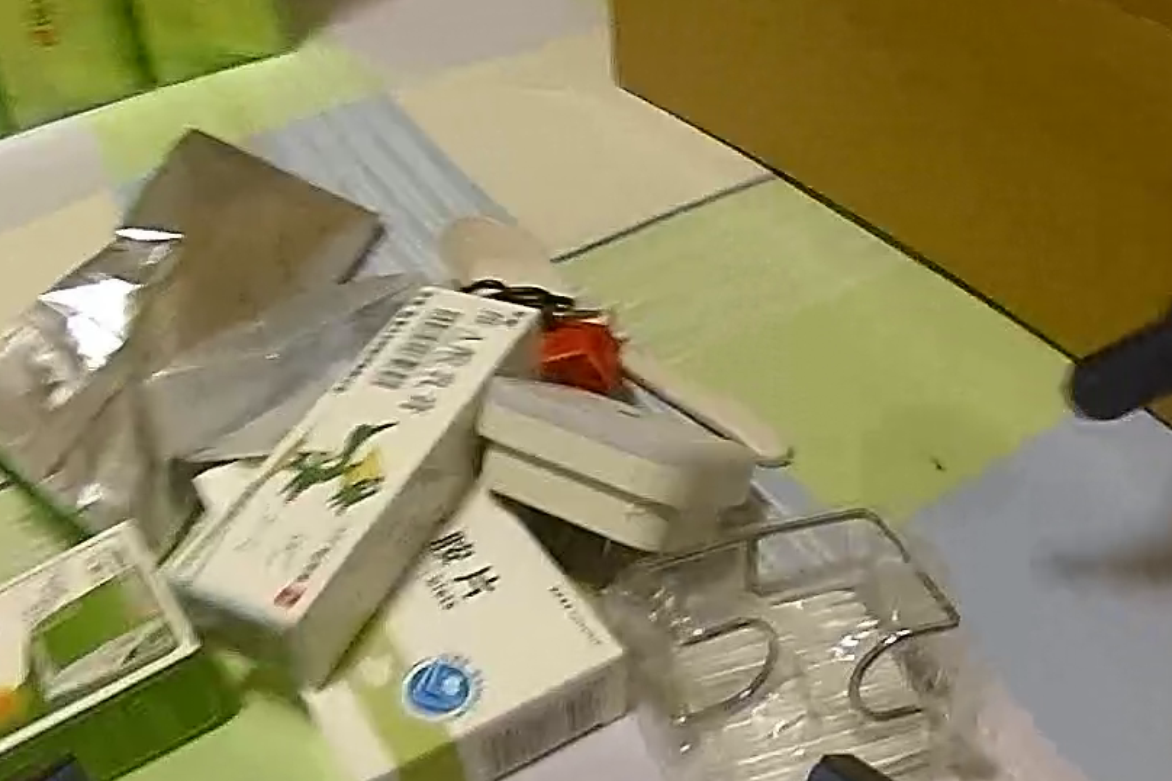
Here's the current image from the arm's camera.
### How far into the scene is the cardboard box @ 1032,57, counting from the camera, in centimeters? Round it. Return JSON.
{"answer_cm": 28}

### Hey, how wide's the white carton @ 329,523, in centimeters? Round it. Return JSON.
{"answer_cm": 4}

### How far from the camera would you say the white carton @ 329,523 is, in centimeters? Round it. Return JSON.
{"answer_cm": 25}

